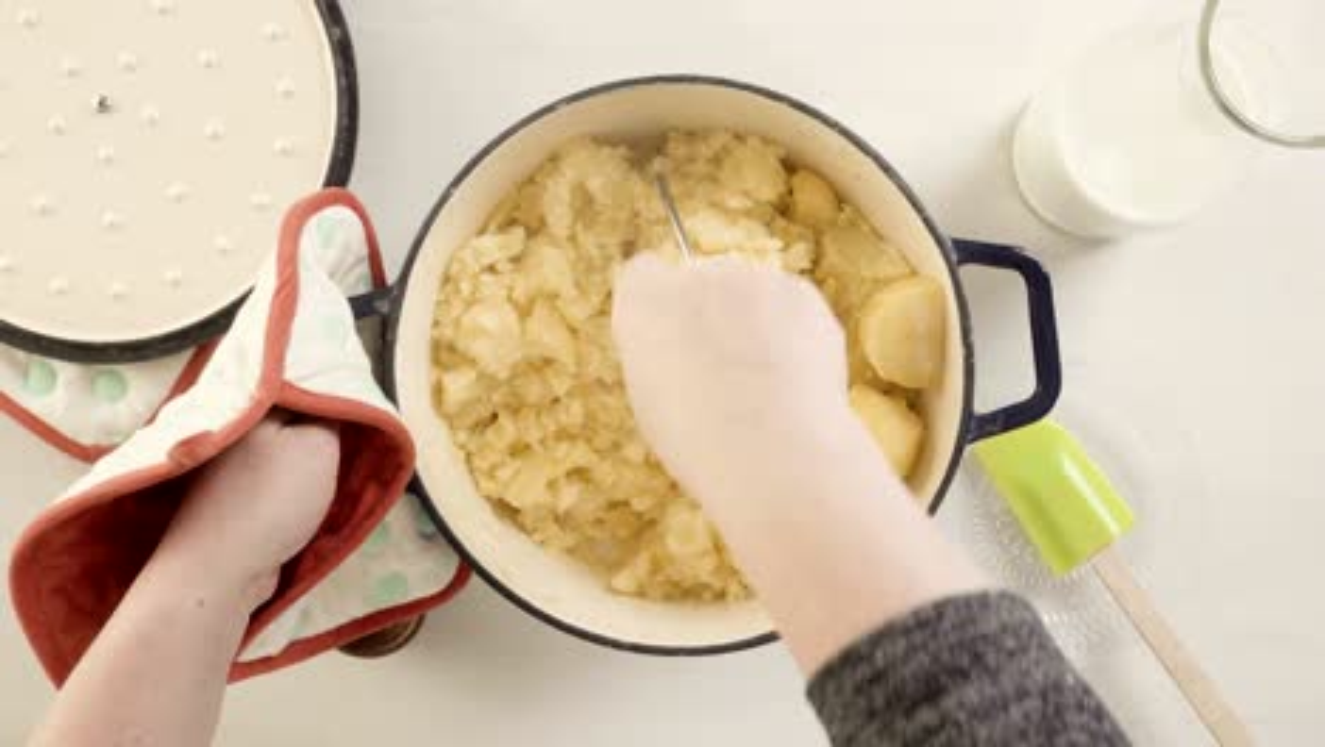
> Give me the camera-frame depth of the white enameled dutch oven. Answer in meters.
0.916
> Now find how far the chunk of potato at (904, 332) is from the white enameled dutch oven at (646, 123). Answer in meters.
0.149
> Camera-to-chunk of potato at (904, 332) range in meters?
0.887
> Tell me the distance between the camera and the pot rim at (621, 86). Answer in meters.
0.859
